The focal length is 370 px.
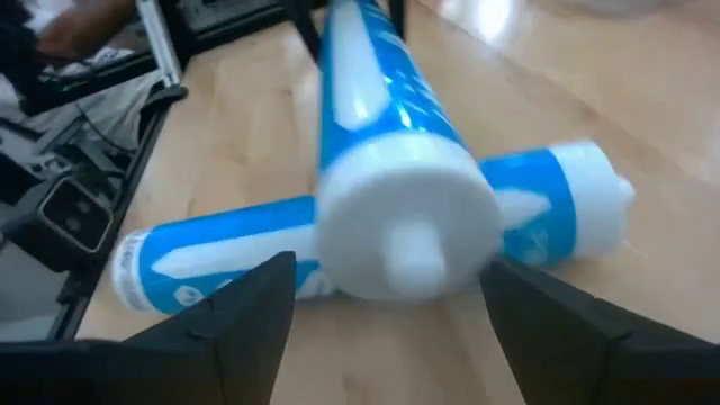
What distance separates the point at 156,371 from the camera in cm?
4.3

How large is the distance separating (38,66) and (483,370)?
0.726 m

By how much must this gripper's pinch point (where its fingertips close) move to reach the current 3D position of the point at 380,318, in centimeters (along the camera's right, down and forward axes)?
(0.0, 3.3, 5.3)

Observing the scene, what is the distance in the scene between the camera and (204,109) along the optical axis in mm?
402

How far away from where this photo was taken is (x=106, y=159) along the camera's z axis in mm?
1045

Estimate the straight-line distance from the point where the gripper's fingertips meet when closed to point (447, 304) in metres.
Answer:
0.062

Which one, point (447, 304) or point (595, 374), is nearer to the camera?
point (595, 374)

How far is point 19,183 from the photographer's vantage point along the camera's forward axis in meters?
1.132

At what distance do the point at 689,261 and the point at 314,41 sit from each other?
21.9 cm

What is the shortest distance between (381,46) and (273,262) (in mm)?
109

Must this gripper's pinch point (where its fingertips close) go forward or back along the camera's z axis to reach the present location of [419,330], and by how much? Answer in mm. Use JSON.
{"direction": "forward", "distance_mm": 44}

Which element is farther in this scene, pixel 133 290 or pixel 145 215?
pixel 145 215

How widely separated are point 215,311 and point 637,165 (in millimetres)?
208

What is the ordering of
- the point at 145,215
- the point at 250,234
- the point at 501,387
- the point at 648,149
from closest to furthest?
the point at 501,387 → the point at 250,234 → the point at 648,149 → the point at 145,215

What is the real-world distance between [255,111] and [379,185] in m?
0.301

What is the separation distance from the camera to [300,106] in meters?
0.338

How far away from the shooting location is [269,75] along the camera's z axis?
0.419 m

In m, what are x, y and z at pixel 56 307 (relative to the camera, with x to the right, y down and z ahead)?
(-0.186, 0.064, 0.223)

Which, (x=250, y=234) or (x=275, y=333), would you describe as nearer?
(x=275, y=333)

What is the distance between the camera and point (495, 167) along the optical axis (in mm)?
136

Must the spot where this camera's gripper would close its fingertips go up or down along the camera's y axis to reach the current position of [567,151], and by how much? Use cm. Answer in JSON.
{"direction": "up", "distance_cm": 3.8}

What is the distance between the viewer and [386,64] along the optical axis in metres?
0.136

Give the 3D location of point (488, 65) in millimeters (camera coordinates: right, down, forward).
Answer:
(108, -113, 296)

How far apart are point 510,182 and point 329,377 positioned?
0.345 ft

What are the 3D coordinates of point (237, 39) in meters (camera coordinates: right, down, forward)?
(-0.190, -0.262, 0.578)

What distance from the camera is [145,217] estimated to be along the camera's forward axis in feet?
0.906

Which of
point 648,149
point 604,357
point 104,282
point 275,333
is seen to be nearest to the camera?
point 604,357
